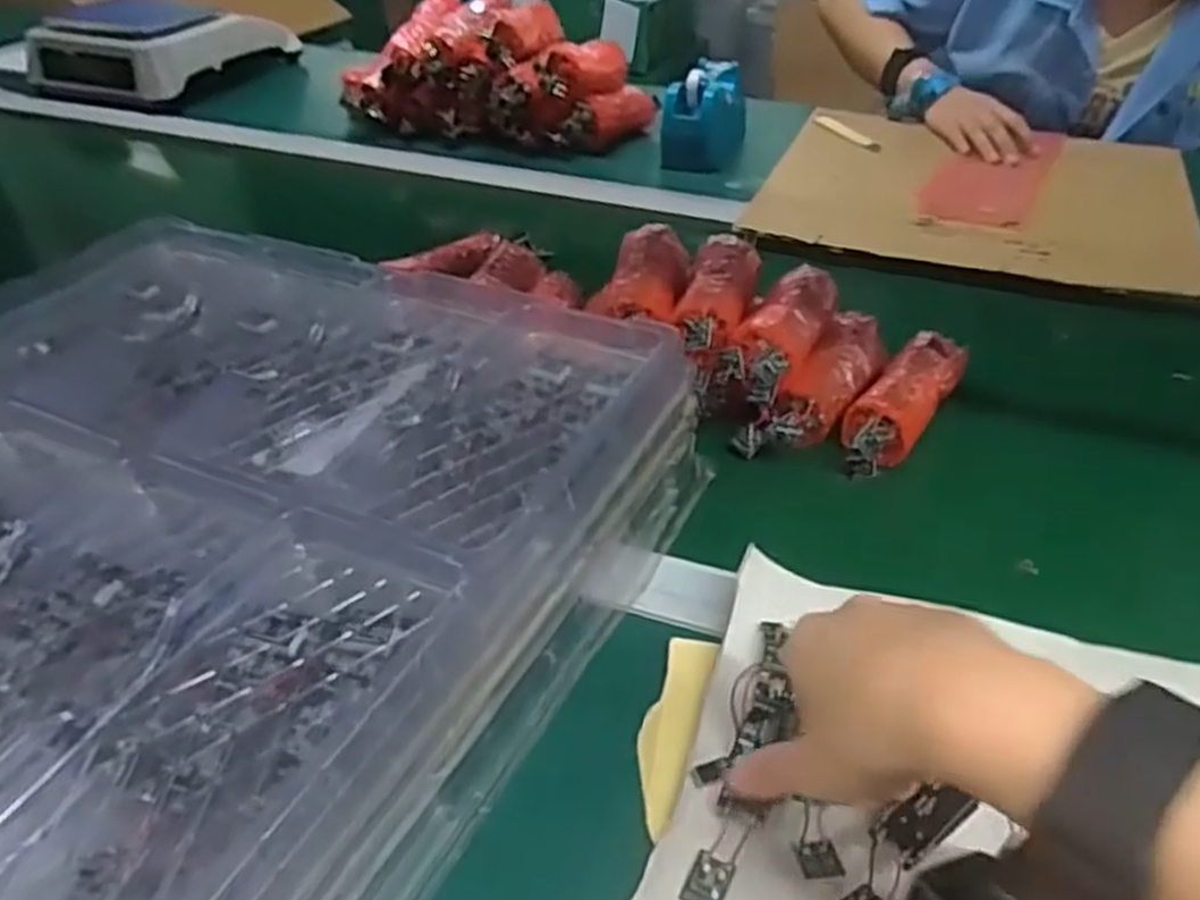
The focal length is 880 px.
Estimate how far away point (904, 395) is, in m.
0.533
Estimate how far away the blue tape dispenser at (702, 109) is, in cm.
91.7
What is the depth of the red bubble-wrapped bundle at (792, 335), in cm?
55.2
